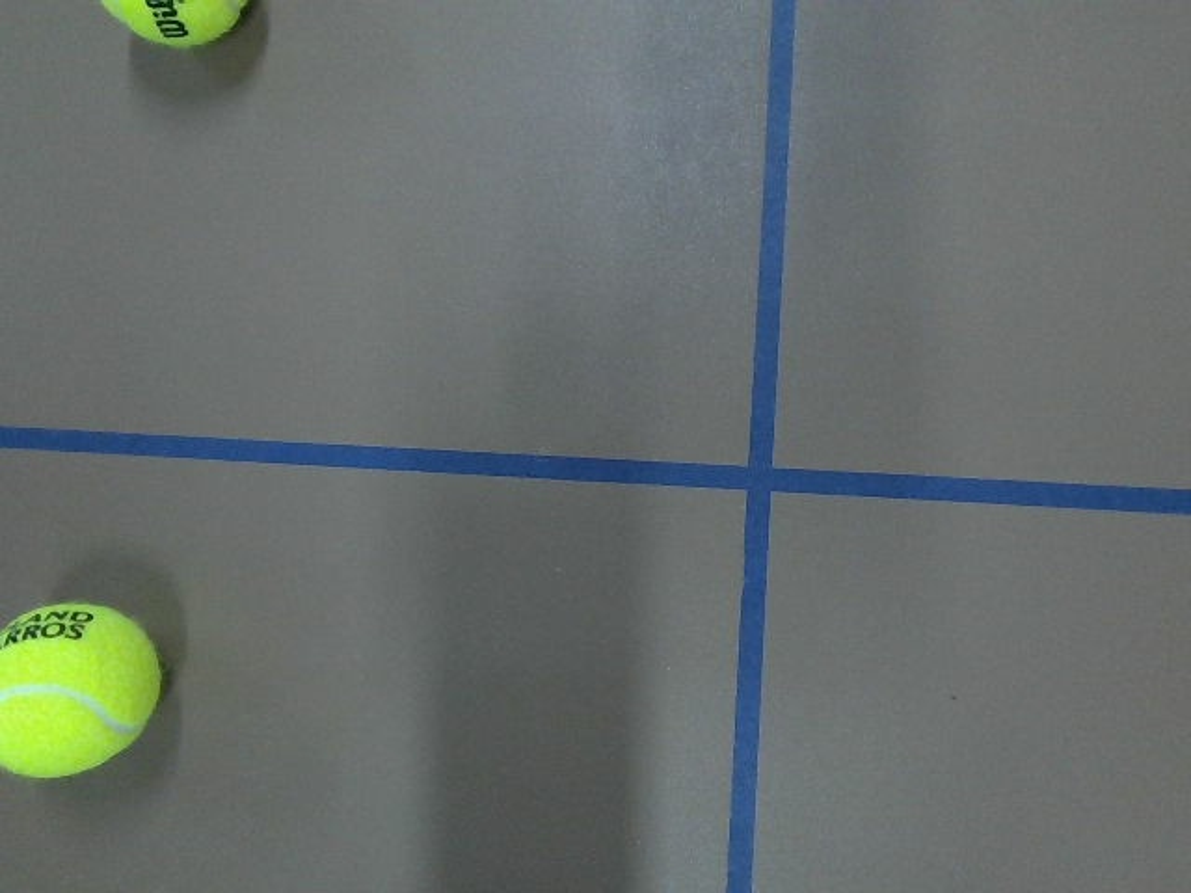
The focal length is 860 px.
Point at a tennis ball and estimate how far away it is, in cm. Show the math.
Location: (80, 670)
Edge pixels: (80, 603), (80, 771)
Size in pixels = 771 - 603 = 168 px
Actual size ≈ 6.5 cm
Depth = focal length · actual size / size in pixels = 860 · 6.5 / 168 = 33.3 cm
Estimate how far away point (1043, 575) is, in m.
0.348
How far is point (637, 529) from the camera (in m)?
0.367
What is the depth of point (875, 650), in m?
0.352
